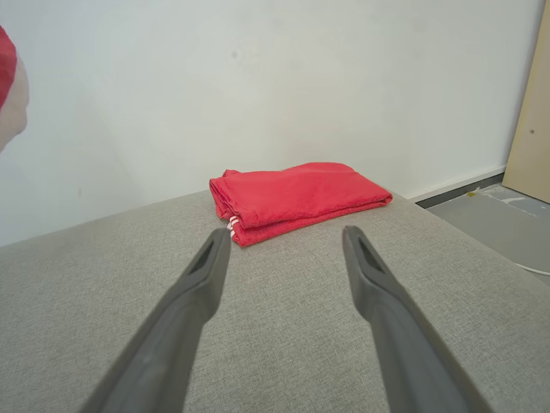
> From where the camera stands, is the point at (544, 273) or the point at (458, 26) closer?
The point at (544, 273).
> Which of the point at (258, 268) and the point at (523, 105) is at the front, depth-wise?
The point at (258, 268).
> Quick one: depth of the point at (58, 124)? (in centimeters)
55.7 cm.
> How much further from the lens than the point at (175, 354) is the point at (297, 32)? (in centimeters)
55.1 cm.
